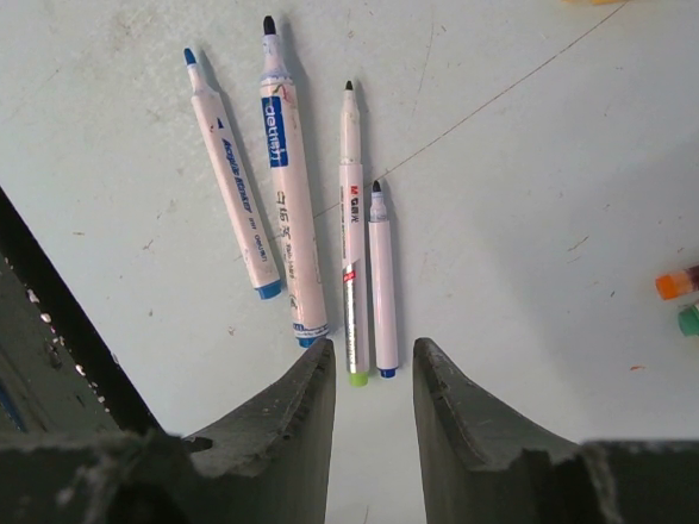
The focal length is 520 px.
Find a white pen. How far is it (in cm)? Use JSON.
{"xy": [207, 101], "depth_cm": 21.7}
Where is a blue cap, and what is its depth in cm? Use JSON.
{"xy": [270, 291], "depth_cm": 23.4}
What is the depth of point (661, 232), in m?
0.200
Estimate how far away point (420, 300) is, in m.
0.229
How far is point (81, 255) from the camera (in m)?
0.263
